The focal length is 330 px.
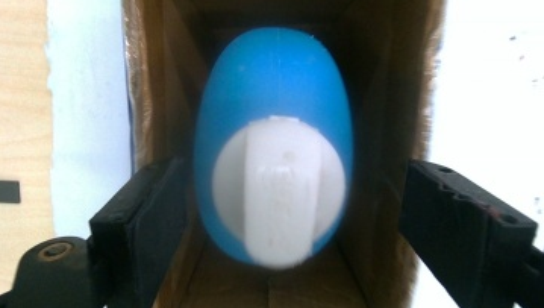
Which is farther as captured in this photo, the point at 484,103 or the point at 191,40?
the point at 484,103

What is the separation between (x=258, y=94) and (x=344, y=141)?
0.093ft

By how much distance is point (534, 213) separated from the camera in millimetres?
288

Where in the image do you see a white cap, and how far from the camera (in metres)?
(279, 194), 0.076 metres

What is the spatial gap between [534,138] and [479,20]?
10.8 centimetres

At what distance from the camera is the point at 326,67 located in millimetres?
109

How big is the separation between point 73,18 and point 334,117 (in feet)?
0.857

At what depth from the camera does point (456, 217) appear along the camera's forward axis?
7.4 centimetres

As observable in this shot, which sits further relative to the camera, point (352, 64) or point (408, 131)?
point (352, 64)

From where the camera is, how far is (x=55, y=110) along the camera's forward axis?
0.272 m

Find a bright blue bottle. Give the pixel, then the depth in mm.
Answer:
(276, 103), 96 mm

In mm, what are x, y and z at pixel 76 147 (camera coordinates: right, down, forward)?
(-168, -5, 276)

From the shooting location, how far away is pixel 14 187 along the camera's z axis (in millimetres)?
292

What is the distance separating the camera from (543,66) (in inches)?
10.69

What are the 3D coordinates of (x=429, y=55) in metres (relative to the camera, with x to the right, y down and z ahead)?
(0.050, -0.031, 0.107)

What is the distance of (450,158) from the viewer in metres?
0.279

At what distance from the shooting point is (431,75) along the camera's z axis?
0.107 meters

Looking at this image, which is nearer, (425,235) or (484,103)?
(425,235)
